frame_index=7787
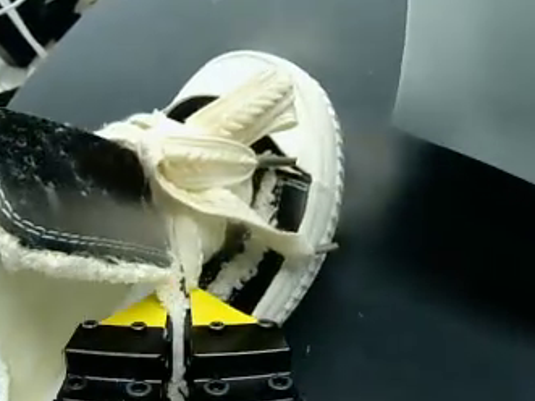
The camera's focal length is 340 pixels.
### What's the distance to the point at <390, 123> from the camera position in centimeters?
20.7 centimeters

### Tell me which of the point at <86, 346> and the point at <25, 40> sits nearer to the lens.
The point at <86, 346>

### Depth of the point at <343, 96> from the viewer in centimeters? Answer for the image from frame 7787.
22.2 centimeters

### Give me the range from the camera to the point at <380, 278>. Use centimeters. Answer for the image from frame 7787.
17.1 centimeters

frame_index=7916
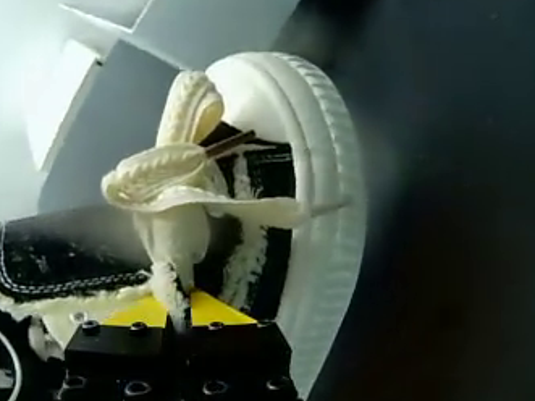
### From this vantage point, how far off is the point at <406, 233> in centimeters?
23.2 centimeters

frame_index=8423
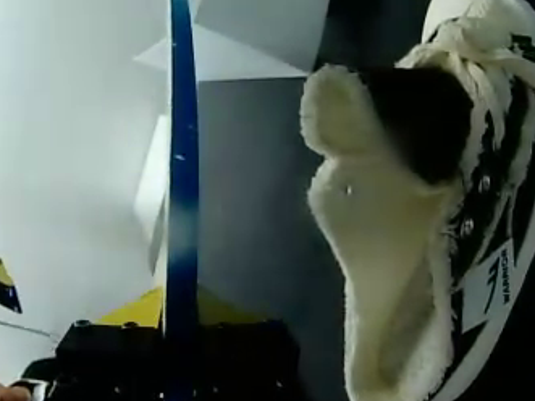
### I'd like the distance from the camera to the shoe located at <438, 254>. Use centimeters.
10.8 centimeters

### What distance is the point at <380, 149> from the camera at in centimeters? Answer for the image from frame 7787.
20.1 centimeters

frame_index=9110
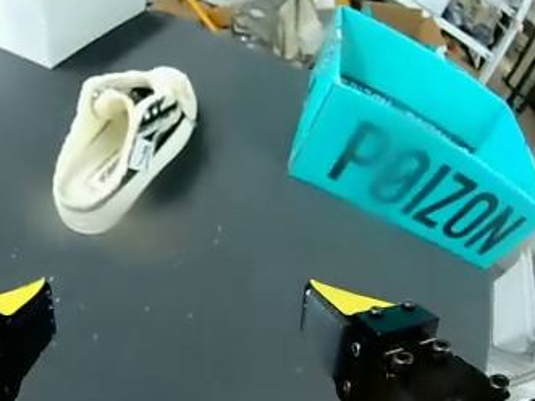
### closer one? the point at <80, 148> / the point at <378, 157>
The point at <80, 148>

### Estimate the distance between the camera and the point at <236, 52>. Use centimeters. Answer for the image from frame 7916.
30.8 centimeters

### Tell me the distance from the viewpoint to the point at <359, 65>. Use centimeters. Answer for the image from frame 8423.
29.2 centimeters

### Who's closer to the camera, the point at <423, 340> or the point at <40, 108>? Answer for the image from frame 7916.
The point at <423, 340>

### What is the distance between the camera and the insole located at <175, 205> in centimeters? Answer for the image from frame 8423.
9.3 centimeters

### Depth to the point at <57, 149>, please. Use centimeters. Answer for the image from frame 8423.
124.6 centimeters

